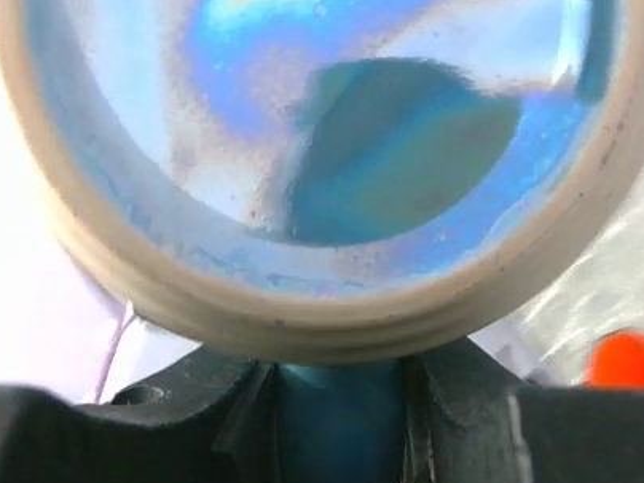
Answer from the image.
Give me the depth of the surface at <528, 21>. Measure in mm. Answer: 75 mm
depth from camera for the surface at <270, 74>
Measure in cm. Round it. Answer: 8 cm
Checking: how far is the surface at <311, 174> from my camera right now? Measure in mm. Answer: 79 mm
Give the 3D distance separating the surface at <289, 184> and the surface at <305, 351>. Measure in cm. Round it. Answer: 2 cm
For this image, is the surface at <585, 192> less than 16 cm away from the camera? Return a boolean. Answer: true
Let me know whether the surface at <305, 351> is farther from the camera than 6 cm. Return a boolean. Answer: true
